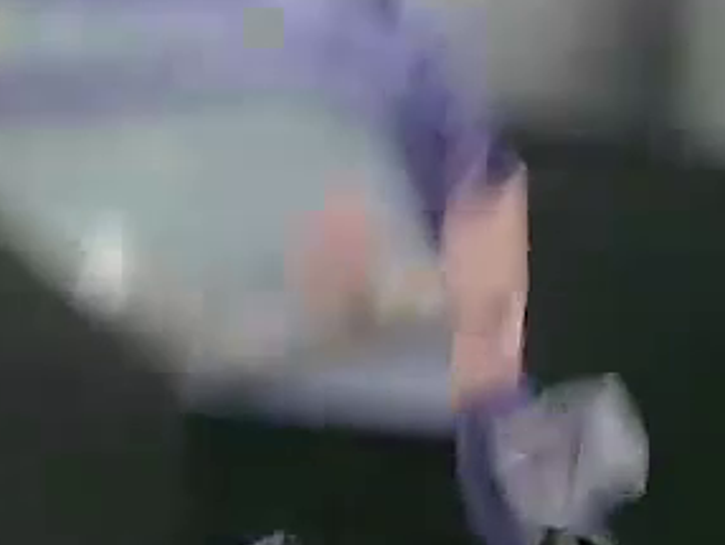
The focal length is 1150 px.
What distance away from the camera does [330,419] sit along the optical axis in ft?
1.188

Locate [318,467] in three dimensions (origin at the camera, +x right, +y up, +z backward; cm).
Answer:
(-1.4, -6.0, -34.9)

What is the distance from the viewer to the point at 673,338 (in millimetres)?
368

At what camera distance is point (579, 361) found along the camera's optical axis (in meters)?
0.367

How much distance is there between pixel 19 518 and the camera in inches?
13.51

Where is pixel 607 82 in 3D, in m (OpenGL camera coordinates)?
(0.121, 0.093, -0.573)

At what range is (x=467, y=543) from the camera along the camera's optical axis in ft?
1.063

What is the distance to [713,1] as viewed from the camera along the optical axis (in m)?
0.539

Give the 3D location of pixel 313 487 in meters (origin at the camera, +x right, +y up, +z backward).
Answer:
(-0.015, -0.065, -0.344)

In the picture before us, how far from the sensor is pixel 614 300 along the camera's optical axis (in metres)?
0.383

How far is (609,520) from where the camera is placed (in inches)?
12.70

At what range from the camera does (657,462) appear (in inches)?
13.18
